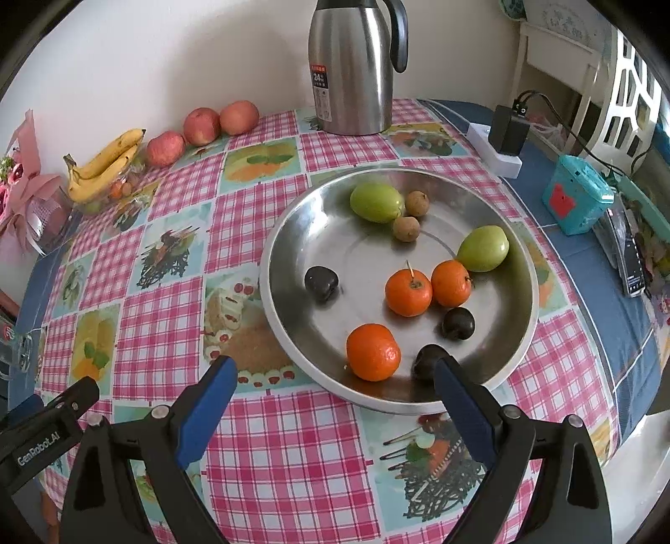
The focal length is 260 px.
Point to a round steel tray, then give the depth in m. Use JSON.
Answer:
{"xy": [293, 260], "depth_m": 0.218}

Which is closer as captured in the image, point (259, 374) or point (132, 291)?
point (259, 374)

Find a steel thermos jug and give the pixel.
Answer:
(356, 63)

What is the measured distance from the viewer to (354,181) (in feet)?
0.80

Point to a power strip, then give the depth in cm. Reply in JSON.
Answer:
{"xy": [496, 157], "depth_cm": 26.1}

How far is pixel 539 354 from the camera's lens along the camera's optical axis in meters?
0.16

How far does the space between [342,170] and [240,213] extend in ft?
0.43

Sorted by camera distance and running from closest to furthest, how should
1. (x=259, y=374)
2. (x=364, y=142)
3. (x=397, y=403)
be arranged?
1. (x=397, y=403)
2. (x=259, y=374)
3. (x=364, y=142)

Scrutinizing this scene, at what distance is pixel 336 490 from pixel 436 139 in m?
0.43

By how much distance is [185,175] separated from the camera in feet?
1.08

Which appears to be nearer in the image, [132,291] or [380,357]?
[380,357]

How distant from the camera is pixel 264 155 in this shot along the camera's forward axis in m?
0.32

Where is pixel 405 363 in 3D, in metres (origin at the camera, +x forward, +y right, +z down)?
(0.177, 0.053, 0.055)

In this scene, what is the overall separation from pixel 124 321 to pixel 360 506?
289 millimetres

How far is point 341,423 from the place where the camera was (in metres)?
0.16

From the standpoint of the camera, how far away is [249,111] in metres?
0.35

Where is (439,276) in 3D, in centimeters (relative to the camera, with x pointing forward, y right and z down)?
(18.0, 7.9, -0.9)

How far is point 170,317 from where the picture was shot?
21.3 centimetres

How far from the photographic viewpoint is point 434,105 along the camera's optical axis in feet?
1.29

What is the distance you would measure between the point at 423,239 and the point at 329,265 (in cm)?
9.3
